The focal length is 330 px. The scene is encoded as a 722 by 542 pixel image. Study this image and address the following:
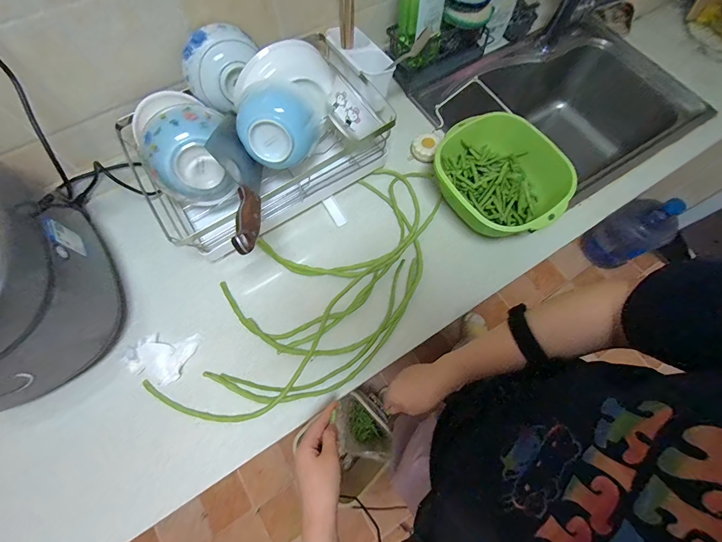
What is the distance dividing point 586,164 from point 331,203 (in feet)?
2.891

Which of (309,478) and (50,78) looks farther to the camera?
(50,78)

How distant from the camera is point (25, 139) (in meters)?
0.507

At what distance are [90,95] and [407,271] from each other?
59.2cm

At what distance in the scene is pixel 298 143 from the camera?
0.517m

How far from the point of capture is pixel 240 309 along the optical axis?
575 millimetres

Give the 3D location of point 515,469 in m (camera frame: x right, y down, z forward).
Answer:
(0.140, 0.180, 0.298)

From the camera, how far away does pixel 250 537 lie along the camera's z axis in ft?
3.441

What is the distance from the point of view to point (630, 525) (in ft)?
0.578

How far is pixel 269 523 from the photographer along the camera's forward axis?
1.082m

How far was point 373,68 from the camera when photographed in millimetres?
589

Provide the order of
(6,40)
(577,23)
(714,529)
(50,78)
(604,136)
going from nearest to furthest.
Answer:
(714,529) → (6,40) → (50,78) → (577,23) → (604,136)

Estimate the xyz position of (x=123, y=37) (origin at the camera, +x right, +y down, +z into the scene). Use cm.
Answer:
(-36.3, -35.7, 50.1)

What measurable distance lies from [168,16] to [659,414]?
73.8 centimetres

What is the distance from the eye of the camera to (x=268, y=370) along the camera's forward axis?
21.23 inches

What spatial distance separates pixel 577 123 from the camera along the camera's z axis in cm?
96.3

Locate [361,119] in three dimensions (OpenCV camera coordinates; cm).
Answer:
(0.0, -24.5, 53.2)

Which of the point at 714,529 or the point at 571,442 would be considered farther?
the point at 571,442

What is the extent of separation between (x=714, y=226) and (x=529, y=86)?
0.913 metres

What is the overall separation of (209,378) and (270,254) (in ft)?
0.762

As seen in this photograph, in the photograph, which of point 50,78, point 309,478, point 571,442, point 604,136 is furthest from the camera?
point 604,136

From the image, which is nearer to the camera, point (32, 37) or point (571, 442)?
point (571, 442)

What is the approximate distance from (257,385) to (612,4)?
1148mm
